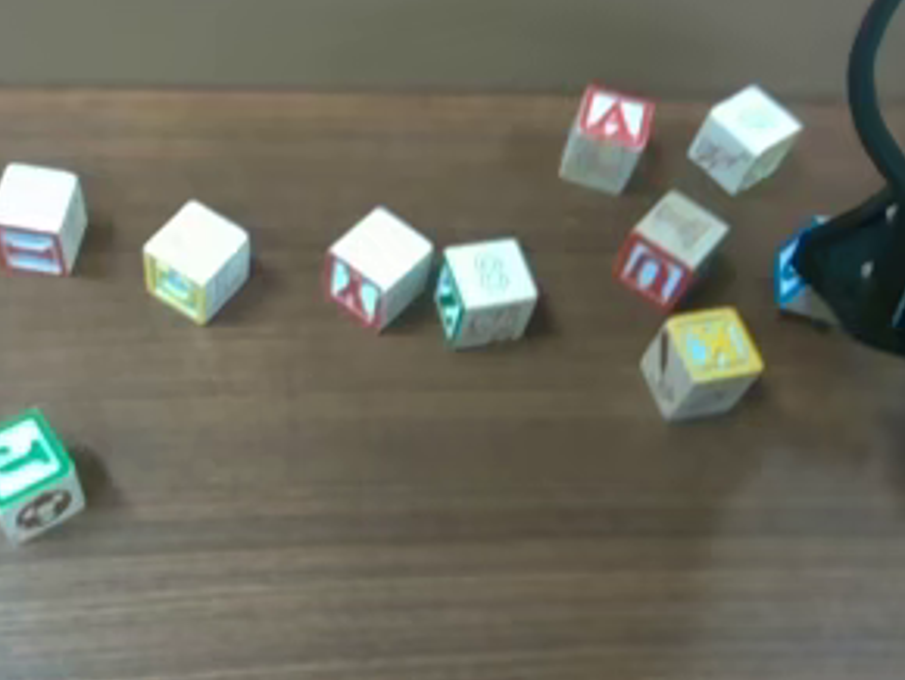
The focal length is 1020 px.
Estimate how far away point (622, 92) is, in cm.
49.0
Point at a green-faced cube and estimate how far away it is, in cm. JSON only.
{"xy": [17, 460], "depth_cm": 34.6}
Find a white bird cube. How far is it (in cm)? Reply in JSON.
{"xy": [198, 251], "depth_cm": 39.3}
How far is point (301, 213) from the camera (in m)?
0.443
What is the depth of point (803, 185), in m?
0.468
